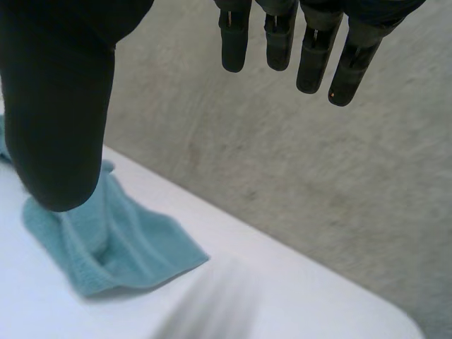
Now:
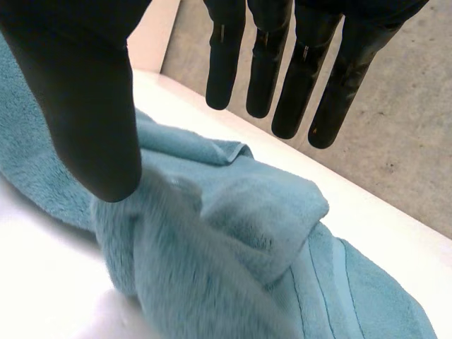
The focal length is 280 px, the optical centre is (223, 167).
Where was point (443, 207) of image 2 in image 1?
[292, 227]
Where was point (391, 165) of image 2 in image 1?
[251, 194]
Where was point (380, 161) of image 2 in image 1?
[242, 190]
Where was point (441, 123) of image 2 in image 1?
[284, 156]
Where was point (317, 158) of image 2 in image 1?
[191, 189]
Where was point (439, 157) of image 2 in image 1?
[286, 185]
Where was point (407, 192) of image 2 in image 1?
[265, 216]
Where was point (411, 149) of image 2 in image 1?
[265, 179]
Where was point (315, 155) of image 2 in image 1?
[189, 186]
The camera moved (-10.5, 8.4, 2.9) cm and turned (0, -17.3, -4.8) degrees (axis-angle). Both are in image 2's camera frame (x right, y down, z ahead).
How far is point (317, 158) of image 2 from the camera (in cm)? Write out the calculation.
In image 1: (191, 189)
Lens distortion: small
Corrected for the turn = (191, 189) rotated by (0, 17.3, 4.8) degrees = (274, 190)
Shift in x = 274 − 317 = -43 px
Pixels from centre = 274 − 223 = 51 px
Depth = (focal length × move right − pixels from centre × move ahead) / shift = (280 × (-10.5) − 51 × 2.9) / (-43) = (-2940 − 147.9) / (-43) = -3087.9 / (-43) = 71.8 cm
